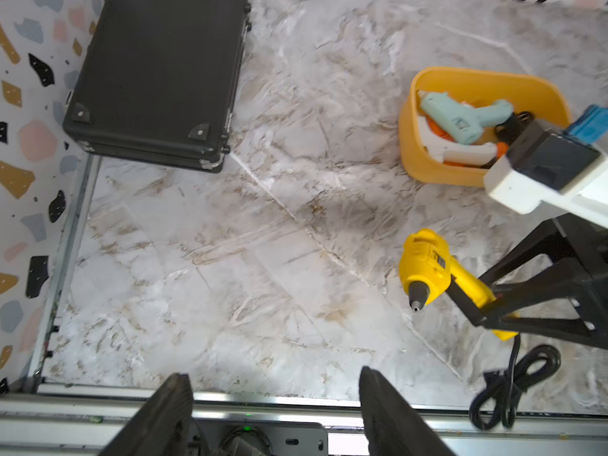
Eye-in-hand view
in-plane offset from the tool axis to the flat black case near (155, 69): left by 0.166 m / up by 0.113 m
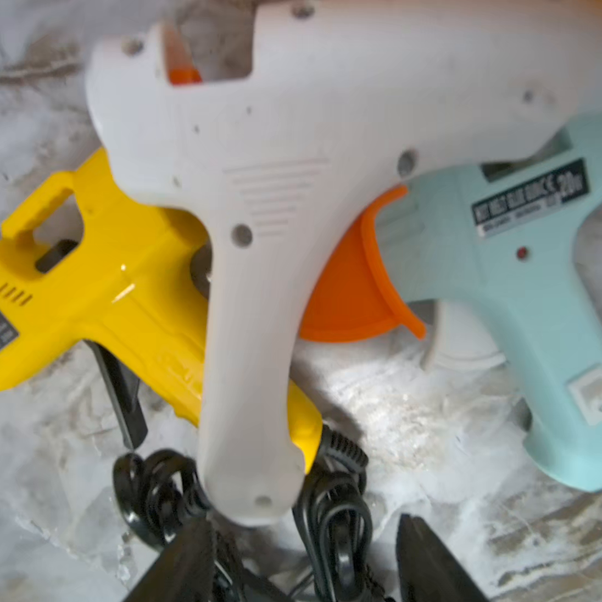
in-plane offset from the tool axis to the white glue gun near (288, 141): left by 0.004 m / up by 0.086 m
